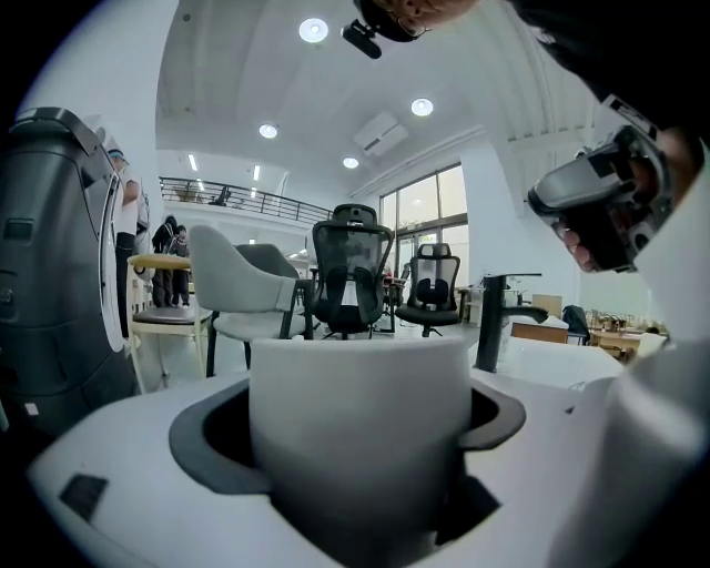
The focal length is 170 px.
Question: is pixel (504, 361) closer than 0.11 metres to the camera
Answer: No

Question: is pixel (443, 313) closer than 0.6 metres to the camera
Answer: No

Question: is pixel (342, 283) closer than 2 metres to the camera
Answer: Yes

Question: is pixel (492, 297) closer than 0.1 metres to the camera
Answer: No

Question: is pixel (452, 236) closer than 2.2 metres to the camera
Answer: No

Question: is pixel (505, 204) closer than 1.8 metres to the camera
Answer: No

